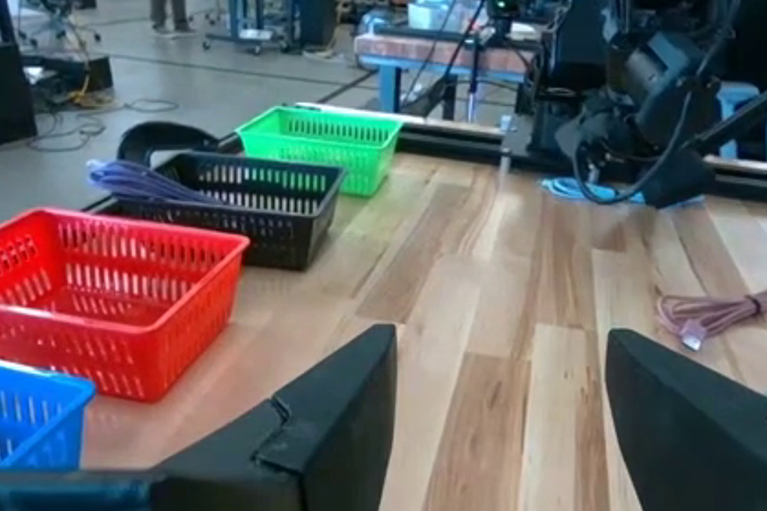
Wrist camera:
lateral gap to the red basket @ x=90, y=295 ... left: 26 centimetres
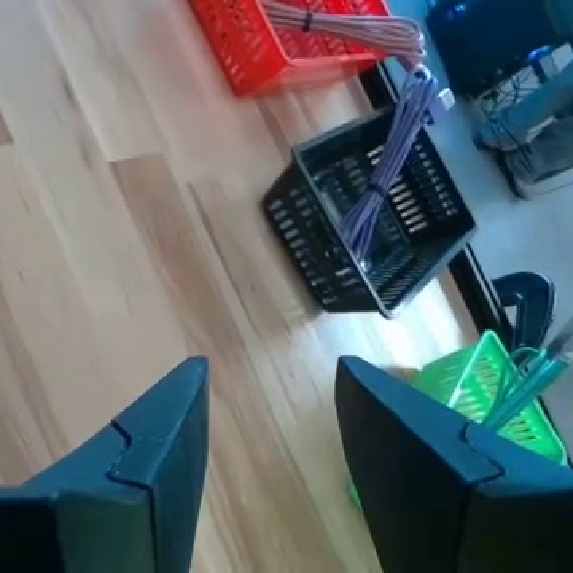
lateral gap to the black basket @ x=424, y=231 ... right: 14 centimetres
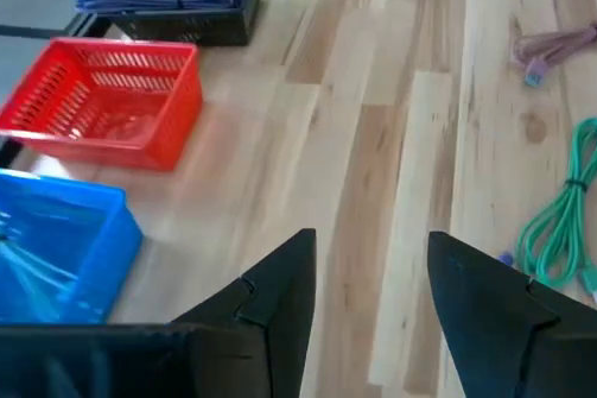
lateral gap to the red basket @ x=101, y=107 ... left: 25 centimetres
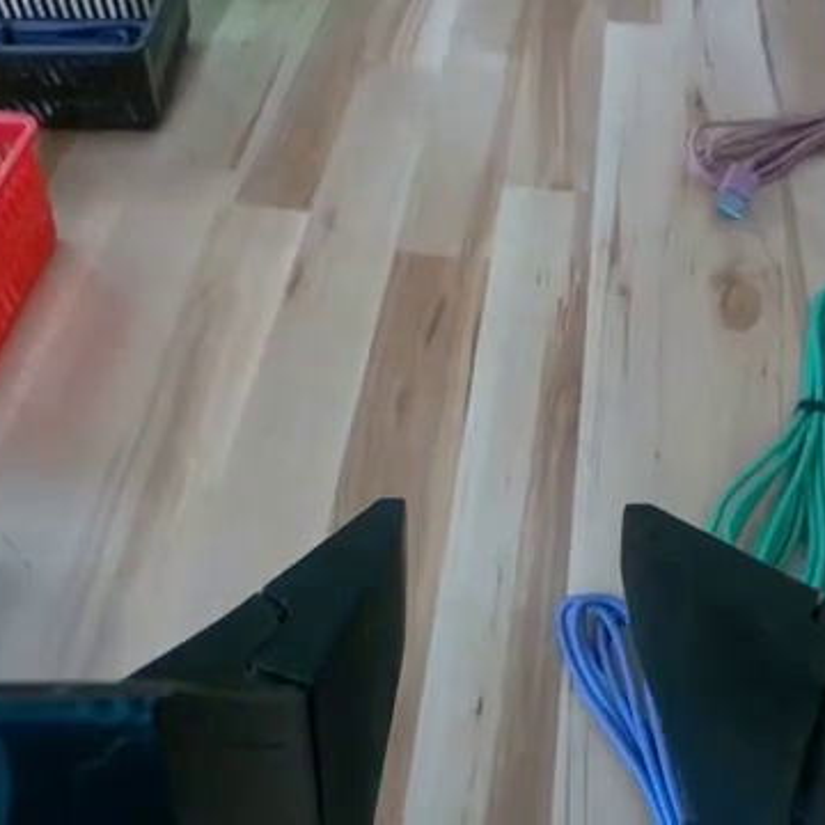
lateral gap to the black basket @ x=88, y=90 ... left: 19 centimetres
